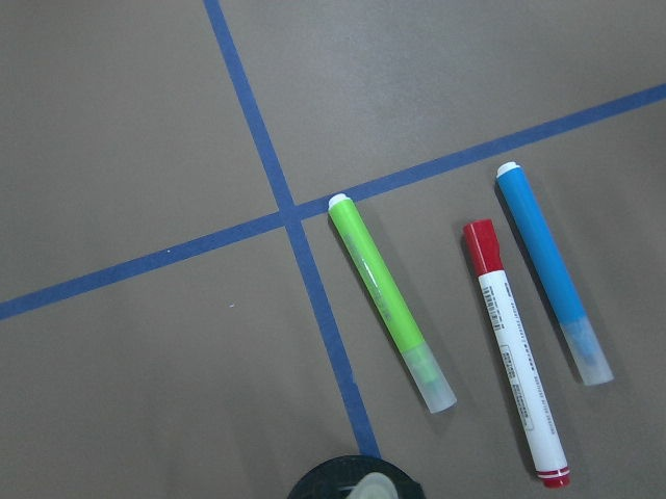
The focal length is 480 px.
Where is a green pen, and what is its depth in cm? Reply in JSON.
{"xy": [438, 395], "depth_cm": 25.6}
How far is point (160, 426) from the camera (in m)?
0.26
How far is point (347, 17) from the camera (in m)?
0.33
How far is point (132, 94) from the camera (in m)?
0.32
